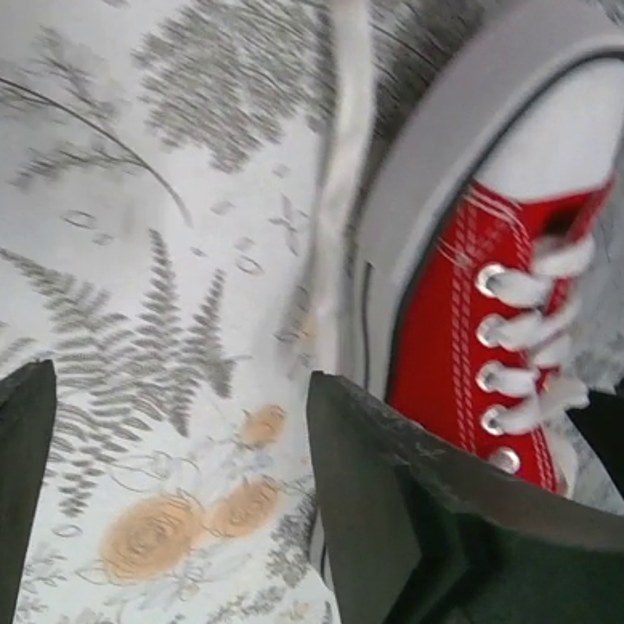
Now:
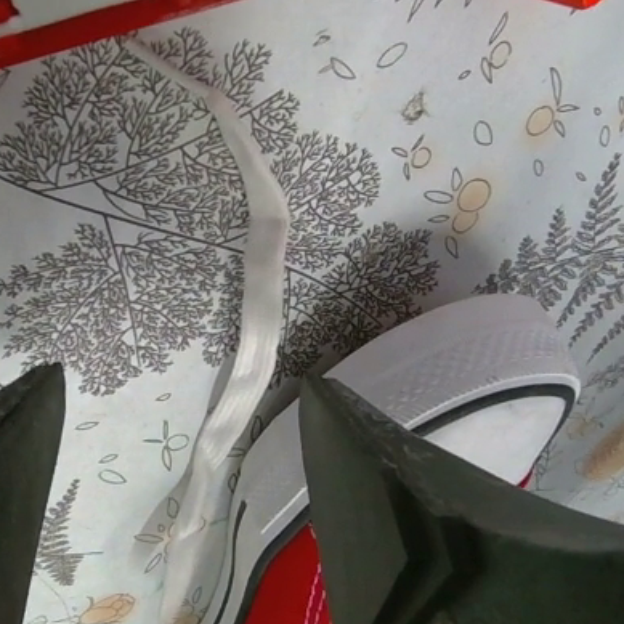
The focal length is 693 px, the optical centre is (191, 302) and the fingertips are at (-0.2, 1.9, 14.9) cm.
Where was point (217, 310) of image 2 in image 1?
[312, 71]
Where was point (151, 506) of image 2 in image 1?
[285, 298]
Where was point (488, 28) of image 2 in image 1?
out of view
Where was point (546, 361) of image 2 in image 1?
[606, 30]
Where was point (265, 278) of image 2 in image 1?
[353, 19]
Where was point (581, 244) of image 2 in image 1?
out of view
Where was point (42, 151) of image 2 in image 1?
out of view
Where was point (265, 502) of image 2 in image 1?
[392, 247]
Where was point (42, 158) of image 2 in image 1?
out of view
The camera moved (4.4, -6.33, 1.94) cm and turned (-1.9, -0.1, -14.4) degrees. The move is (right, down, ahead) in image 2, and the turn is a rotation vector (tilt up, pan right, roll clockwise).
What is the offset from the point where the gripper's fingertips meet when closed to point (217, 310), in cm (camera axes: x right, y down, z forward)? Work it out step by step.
Match in image 1: (312, 71)
Lens distortion: small
Corrected for the turn = (312, 71) rotated by (1.9, 0.1, 14.4) degrees = (372, 83)
Disparity in y = 83 - 310 = -227 px
Pixels from centre = 83 - 302 = -219 px
Depth = (focal length * move down - pixels from centre * move ahead) / disparity = (693 * (-6.33) - (-219) * 1.94) / (-227) = (-4386.69 - (-424.86)) / (-227) = -3961.83 / (-227) = 17.5 cm
Right of the camera = (x - centre x) * depth / focal length = (217 - 191) * 17.5 / 693 = 0.7 cm
Down from the camera = (y - centre y) * depth / focal length = (310 - 302) * 17.5 / 693 = 0.2 cm
Offset = (right, down, depth) - fingertips = (0.7, 0.2, 17.5) - (-0.2, 1.9, 14.9) = (0.9, -1.7, 2.6) cm
Between the fingers? no
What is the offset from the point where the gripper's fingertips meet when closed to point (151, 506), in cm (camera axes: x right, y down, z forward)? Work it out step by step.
Match in image 1: (285, 298)
Lens distortion: small
Corrected for the turn = (285, 298) rotated by (1.9, 0.1, 14.4) degrees = (287, 299)
Disparity in y = 299 - 506 = -207 px
Pixels from centre = 299 - 302 = -3 px
Depth = (focal length * move down - pixels from centre * move ahead) / disparity = (693 * (-6.33) - (-3) * 1.94) / (-207) = (-4386.69 - (-5.82)) / (-207) = -4380.87 / (-207) = 21.2 cm
Right of the camera = (x - centre x) * depth / focal length = (151 - 191) * 21.2 / 693 = -1.2 cm
Down from the camera = (y - centre y) * depth / focal length = (506 - 302) * 21.2 / 693 = 6.2 cm
Offset = (right, down, depth) - fingertips = (-1.2, 6.2, 21.2) - (-0.2, 1.9, 14.9) = (-1.0, 4.3, 6.3) cm
Between the fingers? no
